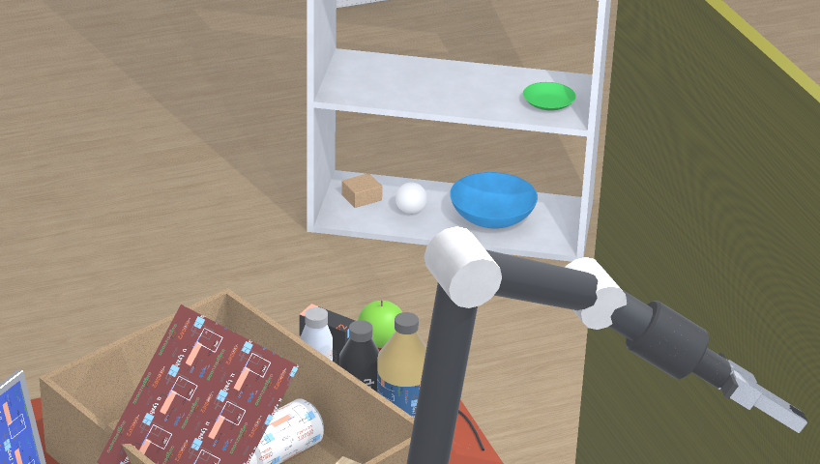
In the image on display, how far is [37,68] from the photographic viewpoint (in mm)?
4819

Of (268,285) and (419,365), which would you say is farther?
(268,285)

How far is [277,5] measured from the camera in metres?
5.124

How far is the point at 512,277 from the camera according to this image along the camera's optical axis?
2086 mm

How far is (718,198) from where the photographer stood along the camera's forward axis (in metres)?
2.565

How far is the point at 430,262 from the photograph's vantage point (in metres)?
2.037

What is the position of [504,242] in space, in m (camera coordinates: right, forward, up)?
(0.196, 4.224, -0.021)

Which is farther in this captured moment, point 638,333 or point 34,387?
point 34,387

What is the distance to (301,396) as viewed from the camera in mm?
2659

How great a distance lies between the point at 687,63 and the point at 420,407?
27.59 inches

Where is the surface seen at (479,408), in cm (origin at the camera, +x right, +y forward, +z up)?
(12.9, 377.9, -32.8)

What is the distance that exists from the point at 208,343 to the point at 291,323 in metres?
1.523

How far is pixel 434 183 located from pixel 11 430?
2.124 metres

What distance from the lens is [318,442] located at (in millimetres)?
2617

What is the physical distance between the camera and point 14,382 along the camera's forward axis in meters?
2.372

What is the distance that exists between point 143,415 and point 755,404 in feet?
2.383

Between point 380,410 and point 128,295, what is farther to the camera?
point 128,295
